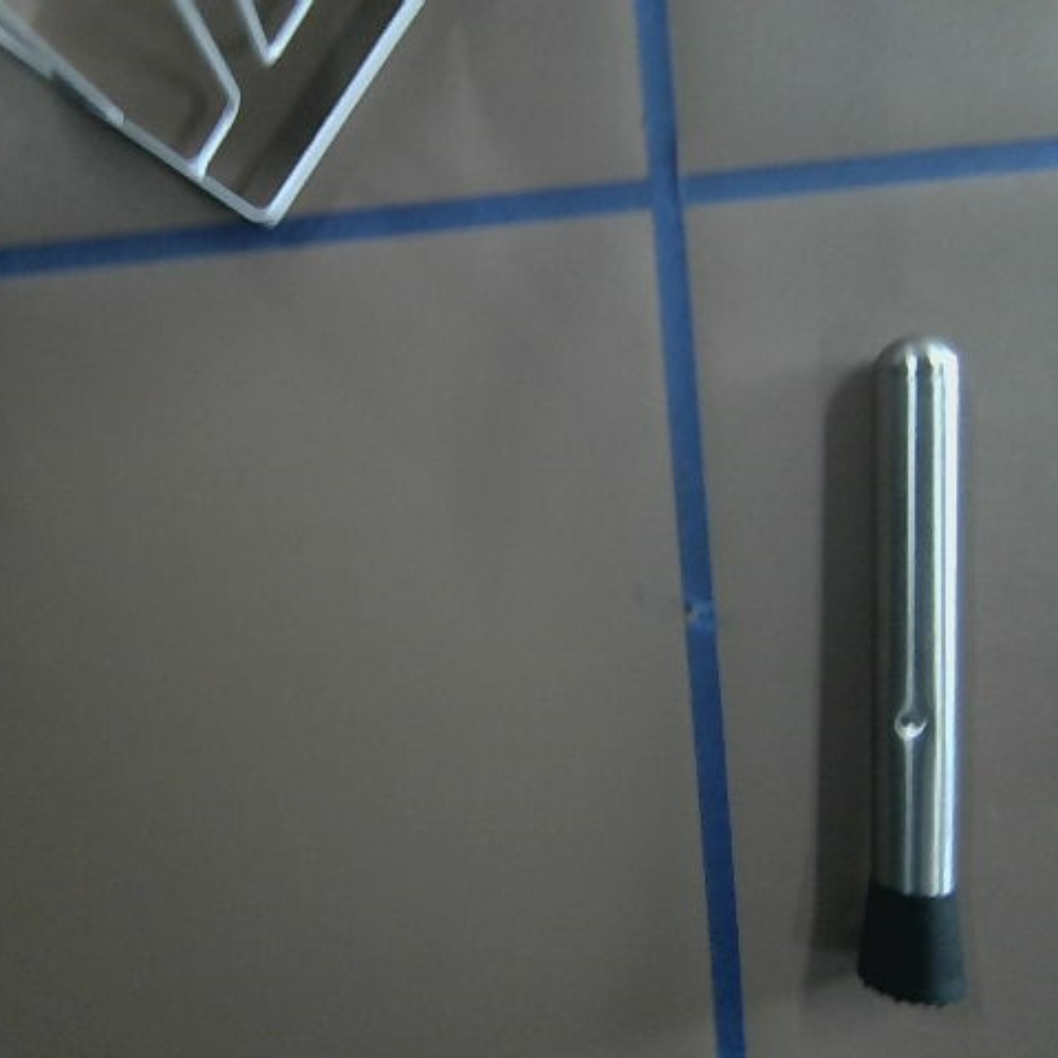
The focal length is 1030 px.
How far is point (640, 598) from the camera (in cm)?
32.5
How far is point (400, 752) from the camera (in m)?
0.330
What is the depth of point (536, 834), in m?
0.334
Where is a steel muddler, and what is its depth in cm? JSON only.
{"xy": [913, 684], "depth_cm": 32.4}
